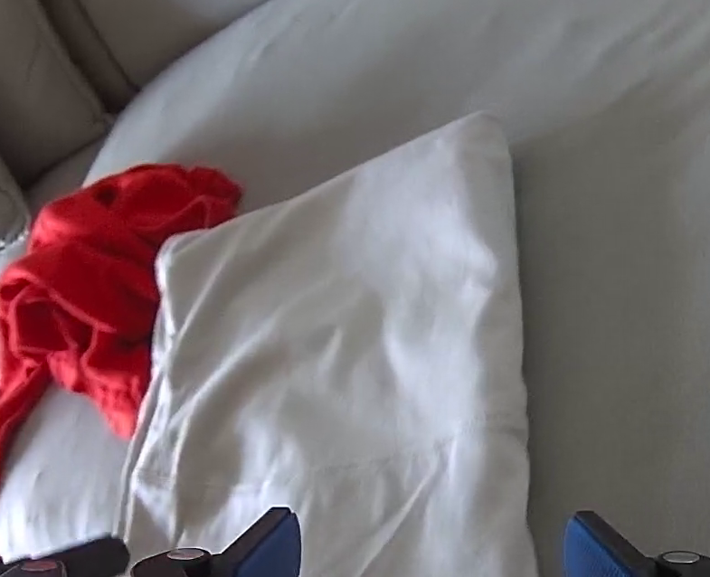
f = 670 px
**Question:** Roughly how much farther back than point x=551, y=554 is point x=187, y=61? Round it.
**Answer:** about 53 centimetres

**Question:** Roughly how much farther back than point x=483, y=183 is point x=203, y=156? Round it.
**Answer:** about 28 centimetres

**Question:** Roughly how much farther back than point x=524, y=207 is point x=374, y=138? Round it.
**Answer:** about 11 centimetres

**Question:** Which object lies further away from the lens, point x=6, y=335 or the folded grey garment at x=345, y=381?
**Answer:** point x=6, y=335

**Question:** Between point x=6, y=335 and the folded grey garment at x=345, y=381, how far is it? Round it.
**Answer:** about 41 centimetres

**Question:** how far is point x=374, y=138 from point x=524, y=207 in real life
Round it.
**Answer:** about 14 centimetres

**Question:** How much is the distance from point x=187, y=61 to point x=203, y=156? Round it.
**Answer:** about 22 centimetres

